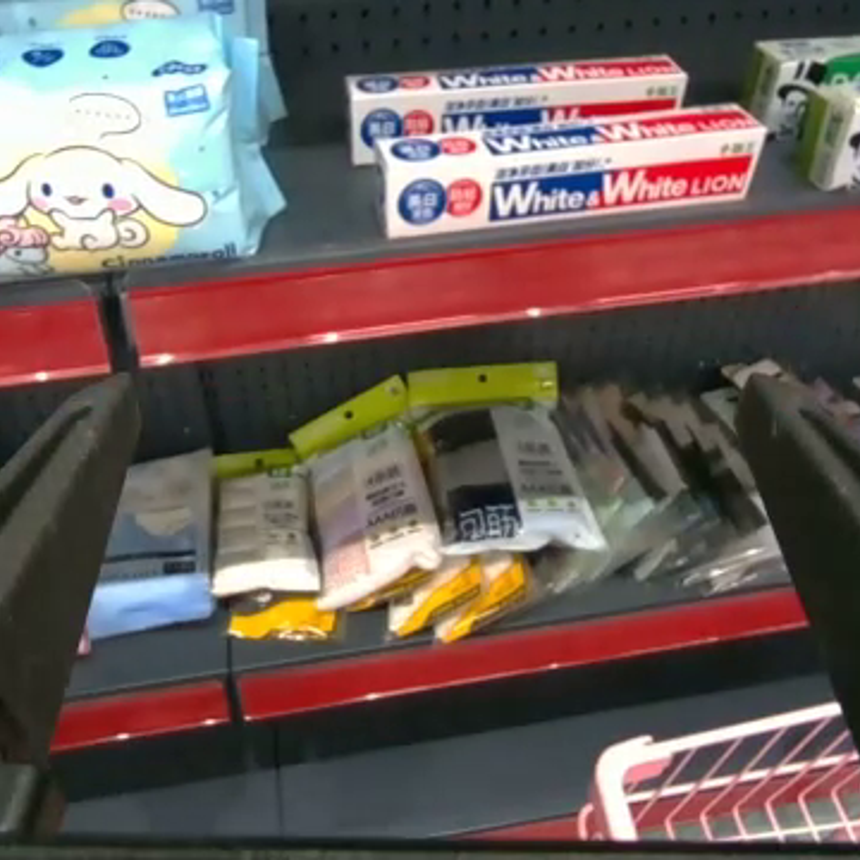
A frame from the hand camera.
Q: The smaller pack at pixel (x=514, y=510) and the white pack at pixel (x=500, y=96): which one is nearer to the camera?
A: It's the white pack.
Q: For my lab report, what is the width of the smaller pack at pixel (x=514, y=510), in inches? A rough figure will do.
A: Best guess: 5 in.
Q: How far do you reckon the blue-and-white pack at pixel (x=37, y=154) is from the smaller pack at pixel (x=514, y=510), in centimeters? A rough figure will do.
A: About 46 cm.
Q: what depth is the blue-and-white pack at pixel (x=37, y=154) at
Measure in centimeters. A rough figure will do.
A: Roughly 35 cm from the viewpoint.
